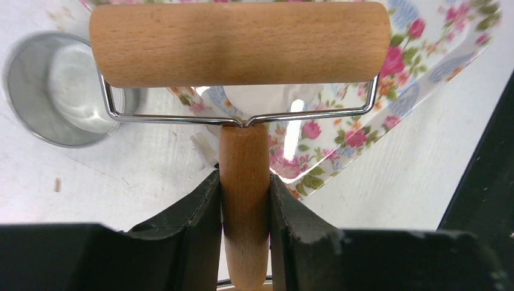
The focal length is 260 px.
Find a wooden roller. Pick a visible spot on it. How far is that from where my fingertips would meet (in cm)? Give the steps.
Where the fingertips would meet: at (246, 178), depth ~ 14.9 cm
Wooden roller: at (206, 43), depth ~ 8.5 cm
Forward = object depth - fingertip depth = 8.5 - 14.9 = -6.4 cm
Right of the fingertips ~ -1.1 cm
Down from the fingertips ~ -5.1 cm
Distance = sqrt(forward**2 + right**2 + down**2) = sqrt((-6.4)**2 + (-1.1)**2 + (-5.1)**2) = 8.3 cm
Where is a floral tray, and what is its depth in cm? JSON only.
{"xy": [441, 28], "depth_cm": 20.0}
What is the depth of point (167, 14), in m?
0.084
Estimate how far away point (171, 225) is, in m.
0.076
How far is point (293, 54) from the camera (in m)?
0.087
